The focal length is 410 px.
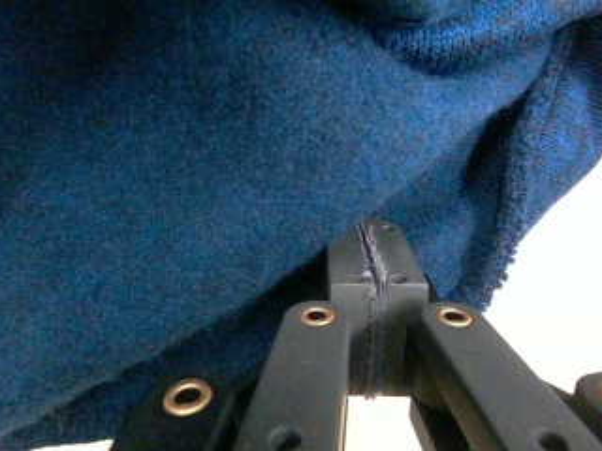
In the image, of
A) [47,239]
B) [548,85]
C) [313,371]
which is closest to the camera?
[313,371]

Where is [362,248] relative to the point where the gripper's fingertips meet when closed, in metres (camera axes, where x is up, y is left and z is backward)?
(0.002, 0.002, 0.021)

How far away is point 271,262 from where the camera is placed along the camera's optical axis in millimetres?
87

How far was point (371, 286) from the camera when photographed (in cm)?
7.9

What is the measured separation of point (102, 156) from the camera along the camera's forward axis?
3.15 inches

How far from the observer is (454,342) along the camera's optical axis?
0.212 ft

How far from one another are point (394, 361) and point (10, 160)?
0.086 m

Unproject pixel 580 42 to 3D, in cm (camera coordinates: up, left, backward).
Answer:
(5.3, -8.1, -11.3)

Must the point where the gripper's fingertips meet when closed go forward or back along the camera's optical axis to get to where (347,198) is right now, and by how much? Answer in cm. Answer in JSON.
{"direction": "back", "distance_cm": 2.9}

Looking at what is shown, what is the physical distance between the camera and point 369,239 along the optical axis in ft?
0.311

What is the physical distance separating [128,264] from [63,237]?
0.043ft

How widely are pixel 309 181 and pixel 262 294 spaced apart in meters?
0.029

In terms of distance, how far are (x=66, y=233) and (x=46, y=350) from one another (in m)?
0.023

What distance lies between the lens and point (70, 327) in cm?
8.1

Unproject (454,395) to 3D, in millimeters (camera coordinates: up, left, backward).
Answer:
(-25, -23, -59)

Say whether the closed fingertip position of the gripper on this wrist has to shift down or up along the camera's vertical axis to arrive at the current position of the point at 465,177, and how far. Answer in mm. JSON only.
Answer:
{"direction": "up", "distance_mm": 22}

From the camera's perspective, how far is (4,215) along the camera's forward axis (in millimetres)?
83

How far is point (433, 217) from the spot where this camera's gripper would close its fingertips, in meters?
0.028

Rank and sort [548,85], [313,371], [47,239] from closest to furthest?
[313,371]
[47,239]
[548,85]

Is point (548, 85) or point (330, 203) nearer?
point (330, 203)

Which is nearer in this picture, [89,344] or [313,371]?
[313,371]

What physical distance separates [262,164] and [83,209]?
38 millimetres

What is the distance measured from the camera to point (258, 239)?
0.270 ft

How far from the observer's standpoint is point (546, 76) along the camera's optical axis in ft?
0.368

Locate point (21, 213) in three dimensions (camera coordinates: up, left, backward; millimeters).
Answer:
(2, 54, -82)
